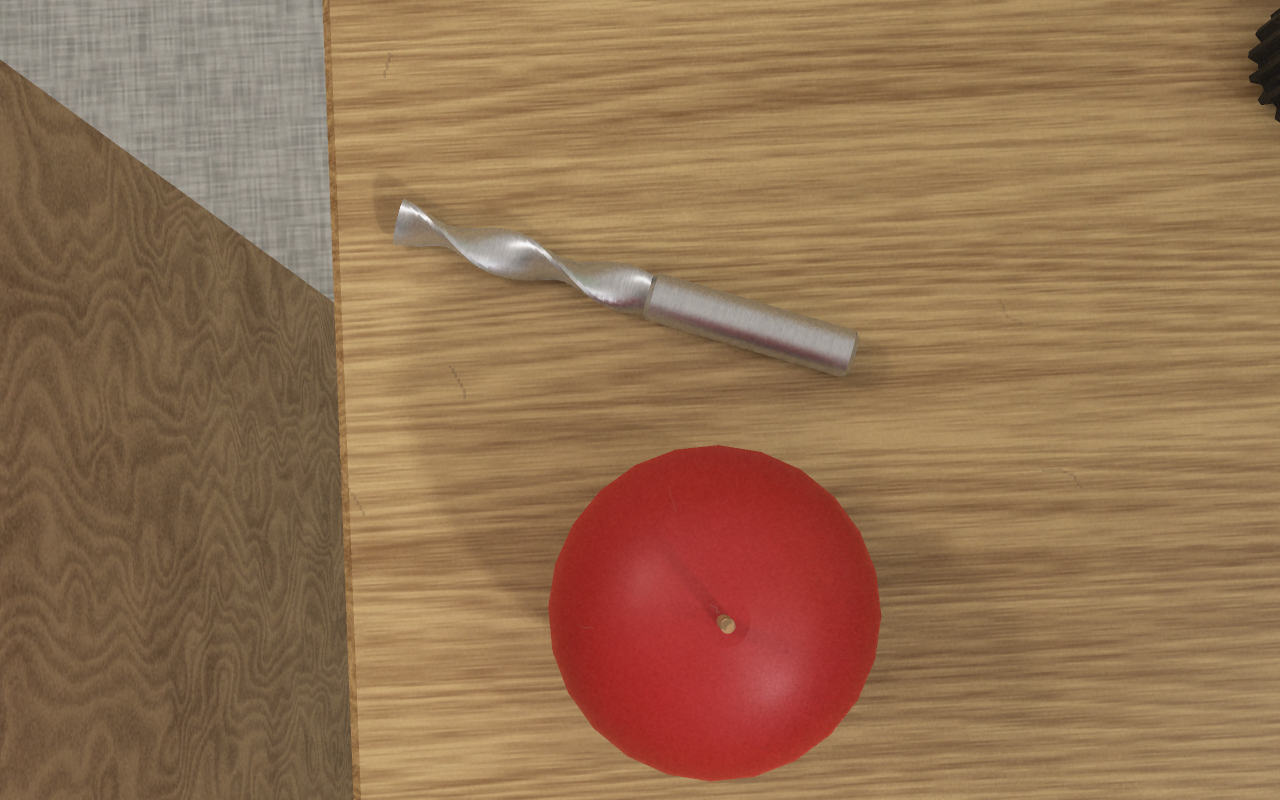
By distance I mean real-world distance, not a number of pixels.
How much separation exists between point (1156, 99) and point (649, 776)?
18.5 cm

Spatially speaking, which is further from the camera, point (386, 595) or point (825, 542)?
point (386, 595)

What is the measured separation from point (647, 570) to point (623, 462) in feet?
0.196

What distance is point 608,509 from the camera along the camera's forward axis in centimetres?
25.9

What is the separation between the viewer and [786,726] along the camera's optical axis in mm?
249

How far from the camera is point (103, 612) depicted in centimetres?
63.9

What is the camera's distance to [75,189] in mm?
634

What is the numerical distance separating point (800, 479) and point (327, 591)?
90.1 centimetres

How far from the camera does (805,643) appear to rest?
0.246 m

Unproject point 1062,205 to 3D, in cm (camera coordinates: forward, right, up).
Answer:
(30.9, 9.3, 4.3)

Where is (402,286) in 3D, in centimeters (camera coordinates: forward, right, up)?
(30.7, -5.2, 2.5)

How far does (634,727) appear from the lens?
0.825ft

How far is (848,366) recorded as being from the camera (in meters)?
0.297

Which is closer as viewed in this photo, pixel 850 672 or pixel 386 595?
pixel 850 672

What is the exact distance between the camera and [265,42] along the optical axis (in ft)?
4.157

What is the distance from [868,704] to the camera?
30.0 centimetres

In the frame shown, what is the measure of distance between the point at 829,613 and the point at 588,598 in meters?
0.043

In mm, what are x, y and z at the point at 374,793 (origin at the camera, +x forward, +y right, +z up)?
(298, -56, -83)

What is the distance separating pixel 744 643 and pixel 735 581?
0.035 ft
